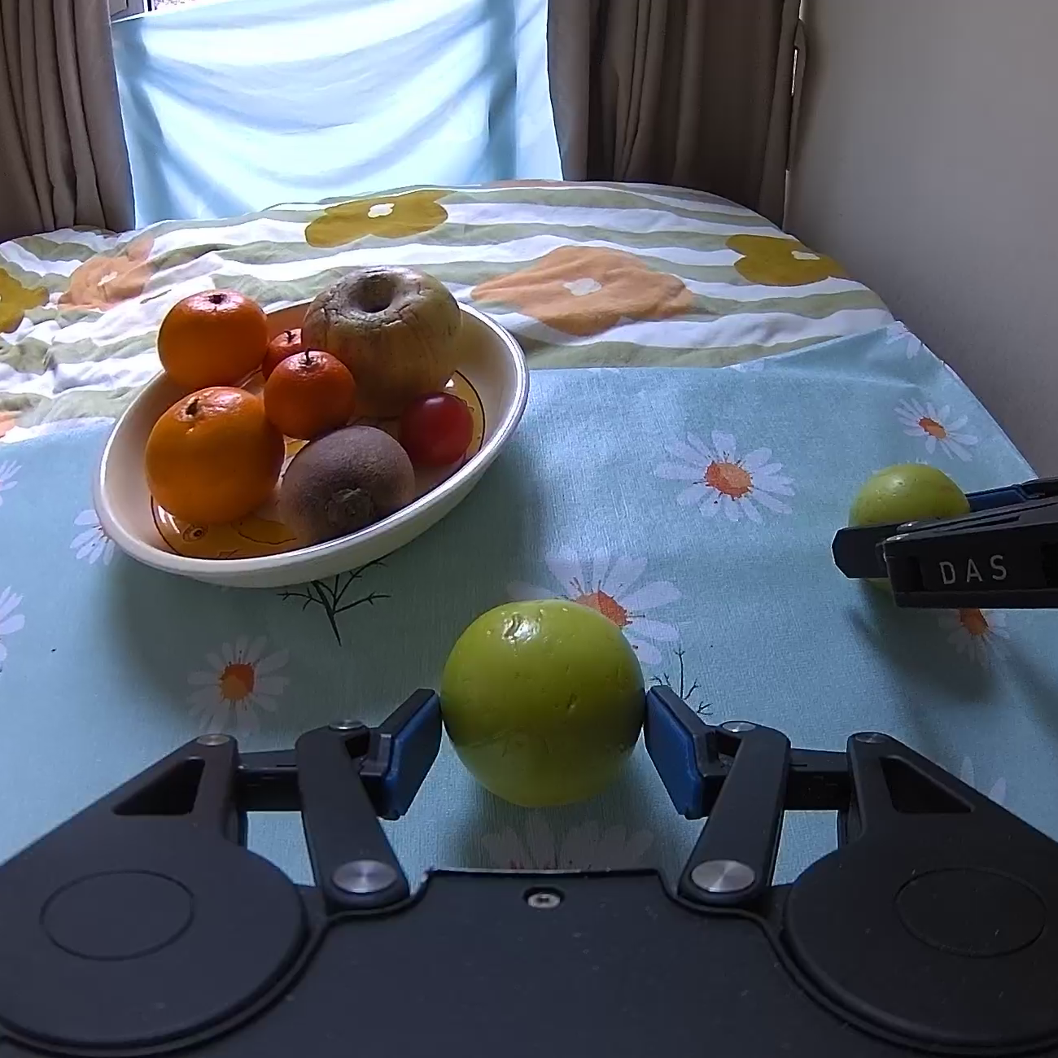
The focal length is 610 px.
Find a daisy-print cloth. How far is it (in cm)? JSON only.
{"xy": [677, 501], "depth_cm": 24.7}
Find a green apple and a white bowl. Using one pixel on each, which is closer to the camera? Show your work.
Green apple: at (542, 684), depth ≈ 13.2 cm
White bowl: at (492, 380), depth ≈ 25.9 cm
Comparison: 13.2 < 25.9
Closer to the camera: green apple
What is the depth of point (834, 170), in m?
0.948
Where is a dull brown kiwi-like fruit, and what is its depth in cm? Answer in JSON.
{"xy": [347, 479], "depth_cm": 18.9}
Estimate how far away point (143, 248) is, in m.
0.907
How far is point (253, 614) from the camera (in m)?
0.208
